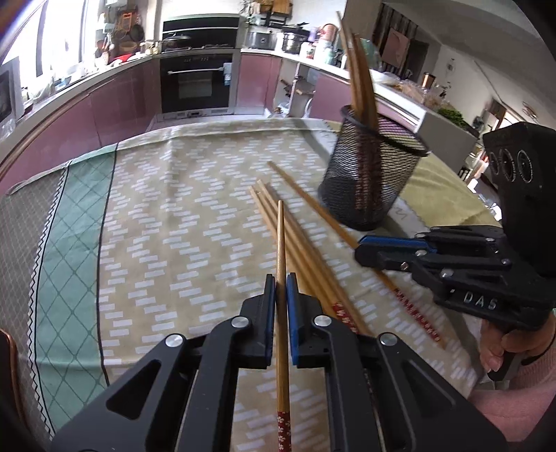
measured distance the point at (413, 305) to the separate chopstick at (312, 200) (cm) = 15
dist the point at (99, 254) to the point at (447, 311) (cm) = 33
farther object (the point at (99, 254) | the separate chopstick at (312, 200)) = separate chopstick at (312, 200)
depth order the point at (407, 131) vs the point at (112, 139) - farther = point at (112, 139)
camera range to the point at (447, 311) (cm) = 15
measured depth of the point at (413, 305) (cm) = 15
